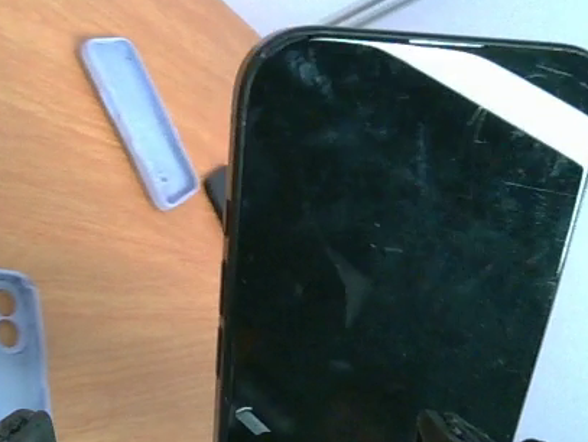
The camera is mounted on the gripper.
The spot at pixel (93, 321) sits 35.8 cm from the camera.
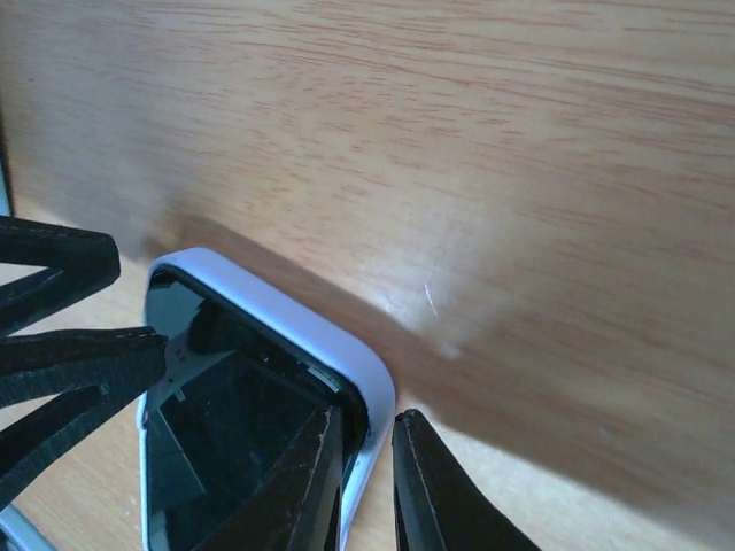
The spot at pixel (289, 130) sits 9.8 cm from the camera.
